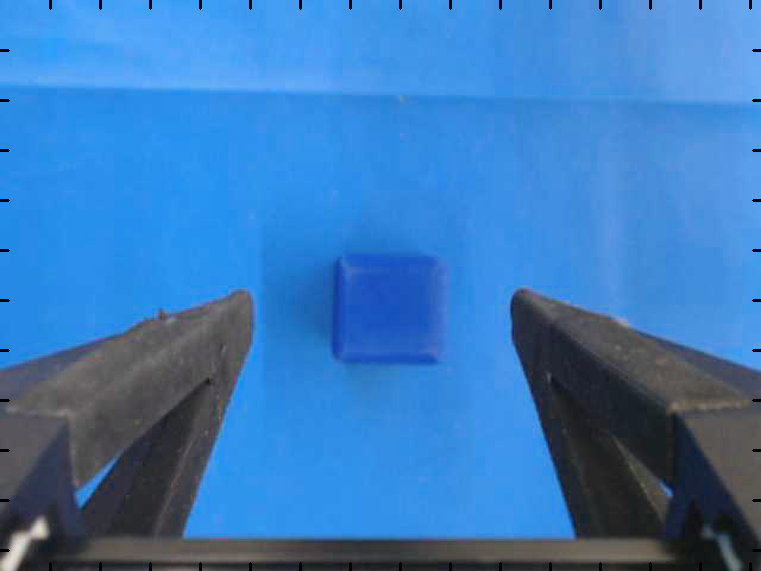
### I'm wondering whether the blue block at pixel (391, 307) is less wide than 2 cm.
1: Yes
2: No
2

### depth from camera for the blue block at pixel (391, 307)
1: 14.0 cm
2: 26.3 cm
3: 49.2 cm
2

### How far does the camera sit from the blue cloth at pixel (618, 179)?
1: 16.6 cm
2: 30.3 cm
2

